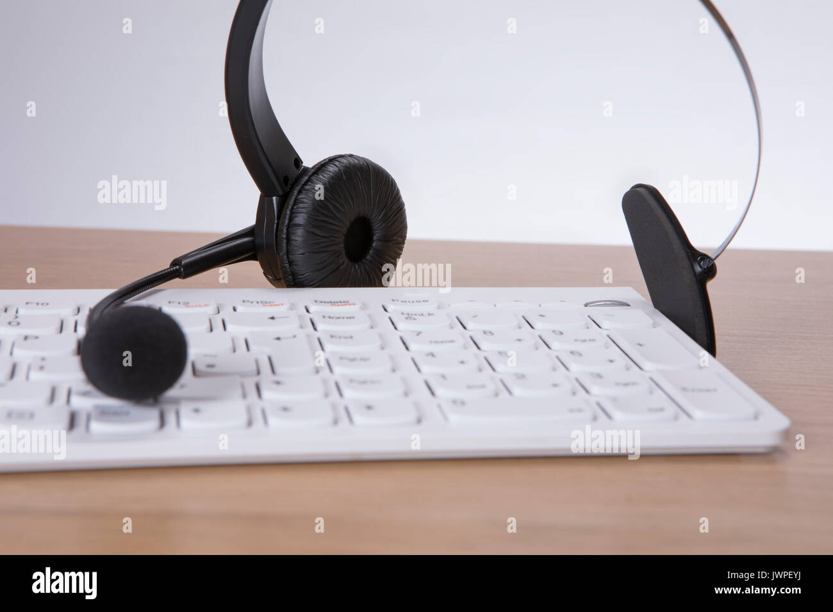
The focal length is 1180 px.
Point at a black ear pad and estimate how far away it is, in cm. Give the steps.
Location: (671, 264)
Opposite edges: (634, 185), (712, 354)
Apparent size = √((712 - 634)² + (354 - 185)²) = 186 px
Physical size ≈ 5.5 cm
Distance = focal length × physical size / apparent size = 1180 × 5.5 / 186 = 34.9 cm
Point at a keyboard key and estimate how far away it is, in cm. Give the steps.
Location: (518, 410)
Opposite edges: (443, 410), (593, 412)
Apparent size = √((593 - 443)² + (412 - 410)²) = 150 px
Physical size ≈ 3.4 cm
Distance = focal length × physical size / apparent size = 1180 × 3.4 / 150 = 26.7 cm
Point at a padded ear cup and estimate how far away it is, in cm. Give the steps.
Location: (341, 225)
Opposite edges: (294, 285), (384, 169)
Apparent size = √((384 - 294)² + (285 - 169)²) = 147 px
Physical size ≈ 4.9 cm
Distance = focal length × physical size / apparent size = 1180 × 4.9 / 147 = 39.3 cm
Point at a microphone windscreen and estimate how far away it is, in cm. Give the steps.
Location: (134, 353)
Opposite edges: (81, 357), (186, 348)
Apparent size = √((186 - 81)² + (357 - 348)²) = 105 px
Physical size ≈ 2.4 cm
Distance = focal length × physical size / apparent size = 1180 × 2.4 / 105 = 27.0 cm
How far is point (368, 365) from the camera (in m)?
0.290
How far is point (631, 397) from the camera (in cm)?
28.0
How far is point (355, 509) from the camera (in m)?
0.247
